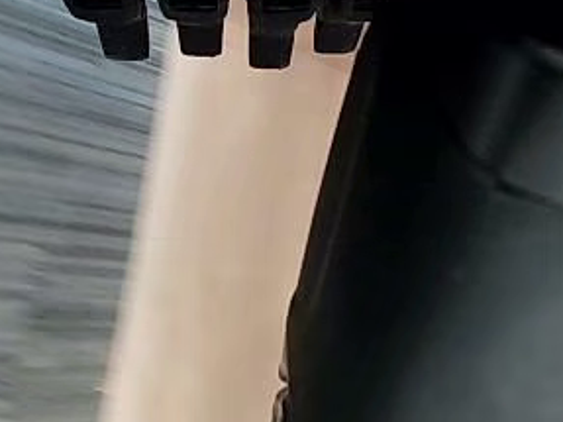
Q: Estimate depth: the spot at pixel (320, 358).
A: about 65 millimetres
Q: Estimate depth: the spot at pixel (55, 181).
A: about 658 millimetres
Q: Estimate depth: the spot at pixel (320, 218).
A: about 70 millimetres
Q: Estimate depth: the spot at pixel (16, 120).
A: about 625 millimetres
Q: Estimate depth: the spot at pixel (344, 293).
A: about 61 millimetres
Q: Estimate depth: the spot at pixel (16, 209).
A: about 630 millimetres
